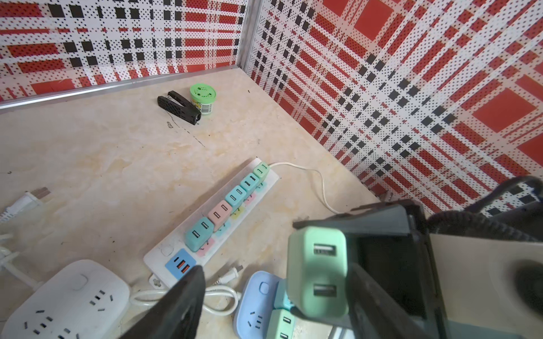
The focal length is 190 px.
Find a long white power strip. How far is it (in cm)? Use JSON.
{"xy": [164, 258], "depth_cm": 30.3}
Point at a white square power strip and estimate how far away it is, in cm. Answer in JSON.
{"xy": [67, 296], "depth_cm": 24.4}
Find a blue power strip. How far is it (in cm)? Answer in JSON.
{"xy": [258, 296], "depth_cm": 32.3}
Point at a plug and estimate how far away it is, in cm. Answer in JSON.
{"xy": [317, 273], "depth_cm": 9.9}
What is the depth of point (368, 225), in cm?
13.1
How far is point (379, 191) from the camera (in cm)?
69.8
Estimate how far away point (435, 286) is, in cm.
13.0
